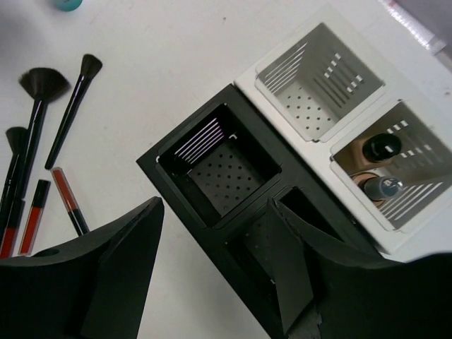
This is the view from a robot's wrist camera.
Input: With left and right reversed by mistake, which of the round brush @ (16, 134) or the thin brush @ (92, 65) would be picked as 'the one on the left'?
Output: the thin brush
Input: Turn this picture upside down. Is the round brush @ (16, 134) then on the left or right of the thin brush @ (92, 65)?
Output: right
